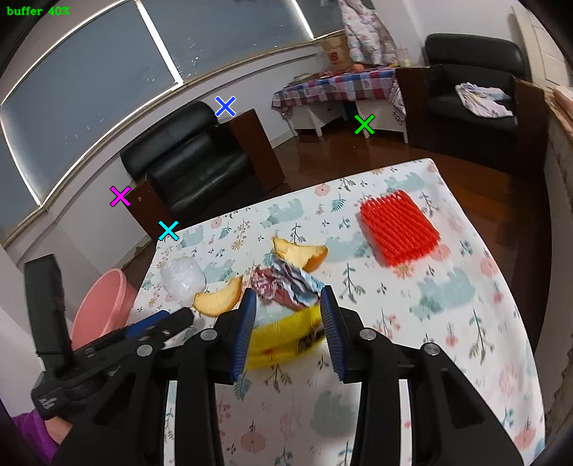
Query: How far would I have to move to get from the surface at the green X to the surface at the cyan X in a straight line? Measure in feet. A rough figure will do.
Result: About 5 feet apart.
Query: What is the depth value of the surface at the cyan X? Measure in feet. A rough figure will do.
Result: Approximately 4 feet.
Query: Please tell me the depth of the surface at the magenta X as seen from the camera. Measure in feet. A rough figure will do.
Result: 5 feet, roughly.
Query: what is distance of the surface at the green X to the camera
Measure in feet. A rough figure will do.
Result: 5 feet, roughly.
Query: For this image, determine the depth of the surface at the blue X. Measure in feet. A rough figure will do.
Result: That's 5 feet.
